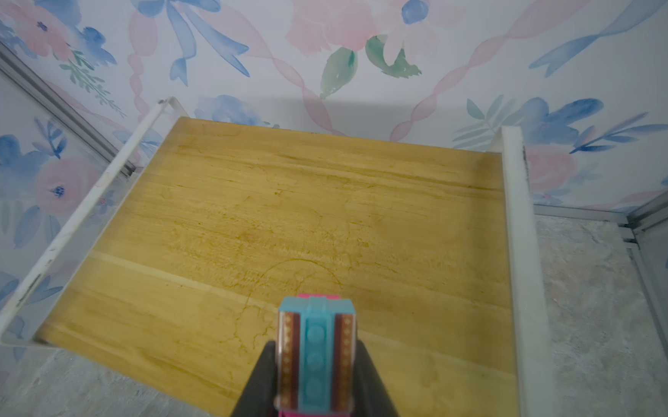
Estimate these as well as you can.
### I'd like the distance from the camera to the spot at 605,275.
0.48 m.

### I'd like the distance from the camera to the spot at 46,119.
0.51 m.

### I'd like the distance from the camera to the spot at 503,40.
0.34 m.

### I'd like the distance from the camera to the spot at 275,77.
0.42 m.

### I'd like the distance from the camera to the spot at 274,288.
0.16 m.

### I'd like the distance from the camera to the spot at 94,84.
0.48 m.

